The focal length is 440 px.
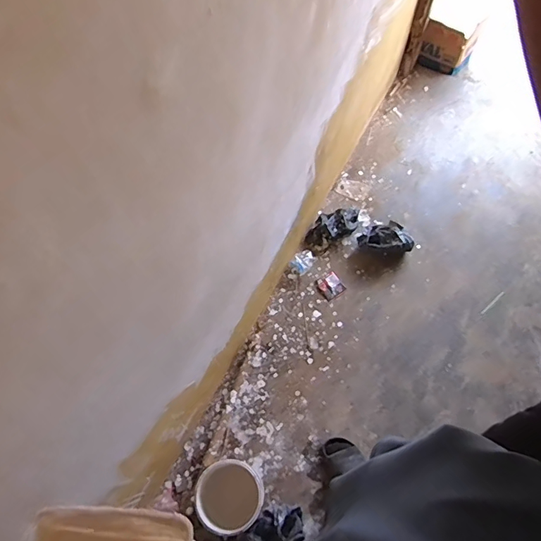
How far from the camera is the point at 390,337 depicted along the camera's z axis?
1.476 m

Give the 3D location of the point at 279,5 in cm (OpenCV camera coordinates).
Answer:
(1.4, -41.4, 68.8)

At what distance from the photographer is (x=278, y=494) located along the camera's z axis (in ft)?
4.179

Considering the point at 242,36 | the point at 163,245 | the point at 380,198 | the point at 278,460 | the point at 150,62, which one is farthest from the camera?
the point at 380,198

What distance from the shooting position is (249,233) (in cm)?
101.8

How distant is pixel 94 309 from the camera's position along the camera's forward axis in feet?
1.958

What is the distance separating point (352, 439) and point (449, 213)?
945 millimetres

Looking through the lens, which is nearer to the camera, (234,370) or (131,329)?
(131,329)

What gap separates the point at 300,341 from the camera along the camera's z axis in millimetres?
1482

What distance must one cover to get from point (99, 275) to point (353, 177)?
1364 millimetres

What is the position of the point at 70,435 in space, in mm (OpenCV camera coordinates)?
(-303, 251, 667)

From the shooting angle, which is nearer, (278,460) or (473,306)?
(278,460)

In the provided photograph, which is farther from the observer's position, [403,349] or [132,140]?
[403,349]

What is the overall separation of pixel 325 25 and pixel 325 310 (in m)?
0.908

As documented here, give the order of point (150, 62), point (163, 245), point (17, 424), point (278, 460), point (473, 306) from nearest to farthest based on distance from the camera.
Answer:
point (150, 62), point (17, 424), point (163, 245), point (278, 460), point (473, 306)

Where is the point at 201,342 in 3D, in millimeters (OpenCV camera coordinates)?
(-167, 174, 1060)

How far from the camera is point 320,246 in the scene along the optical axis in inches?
64.59

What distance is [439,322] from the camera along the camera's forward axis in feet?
4.894

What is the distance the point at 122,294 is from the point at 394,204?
131.0 cm

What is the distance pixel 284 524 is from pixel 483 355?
0.828 m

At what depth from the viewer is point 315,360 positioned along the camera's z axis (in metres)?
1.453

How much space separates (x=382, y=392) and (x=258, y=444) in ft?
1.393

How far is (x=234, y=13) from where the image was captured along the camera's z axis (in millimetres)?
595
